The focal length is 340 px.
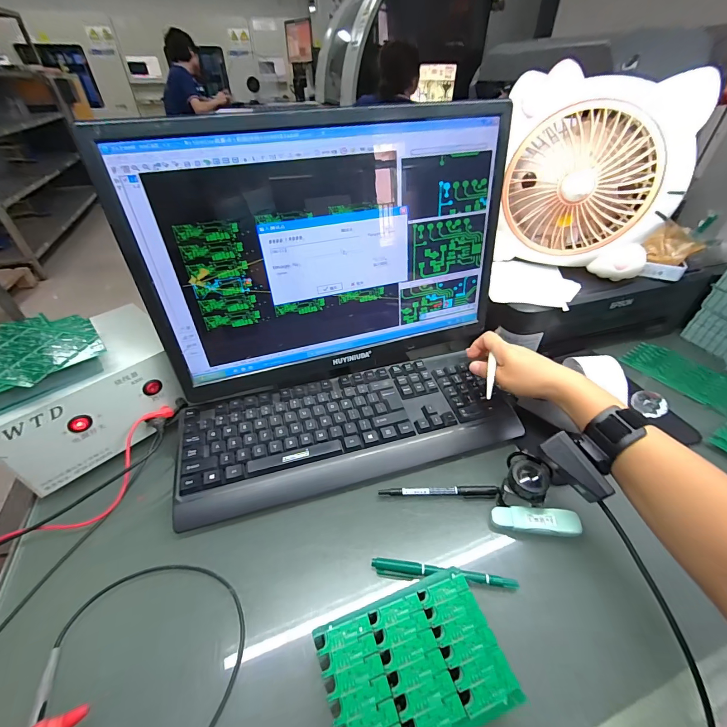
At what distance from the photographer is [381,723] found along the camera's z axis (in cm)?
22.8

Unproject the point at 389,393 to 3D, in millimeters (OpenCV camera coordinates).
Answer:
(37, 42, 482)

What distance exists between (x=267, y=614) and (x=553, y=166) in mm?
781

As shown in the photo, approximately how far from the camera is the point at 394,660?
253mm

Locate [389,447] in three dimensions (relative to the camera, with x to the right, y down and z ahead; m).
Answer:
(0.032, 0.105, 0.427)

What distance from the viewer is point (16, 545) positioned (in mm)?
369

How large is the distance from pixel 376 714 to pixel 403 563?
120 mm

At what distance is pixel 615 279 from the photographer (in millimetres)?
539

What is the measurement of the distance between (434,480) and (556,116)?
52.6 centimetres

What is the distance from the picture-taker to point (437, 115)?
37.2 centimetres

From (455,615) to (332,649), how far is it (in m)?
0.10

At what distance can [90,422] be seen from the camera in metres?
0.40

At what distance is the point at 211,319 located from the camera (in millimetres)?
403

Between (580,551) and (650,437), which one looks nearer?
(650,437)

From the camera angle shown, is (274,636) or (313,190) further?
(313,190)

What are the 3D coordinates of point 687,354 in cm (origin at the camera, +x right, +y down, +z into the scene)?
(60.9, -1.7, 64.4)

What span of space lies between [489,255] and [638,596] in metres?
0.42

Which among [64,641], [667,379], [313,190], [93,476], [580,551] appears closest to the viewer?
[64,641]

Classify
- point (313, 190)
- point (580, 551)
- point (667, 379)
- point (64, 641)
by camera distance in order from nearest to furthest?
point (64, 641), point (580, 551), point (667, 379), point (313, 190)

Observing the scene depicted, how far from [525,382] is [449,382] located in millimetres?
126

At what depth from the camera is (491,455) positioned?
1.448 ft

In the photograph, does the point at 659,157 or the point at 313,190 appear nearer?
the point at 659,157

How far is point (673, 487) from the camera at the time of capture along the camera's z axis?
285mm
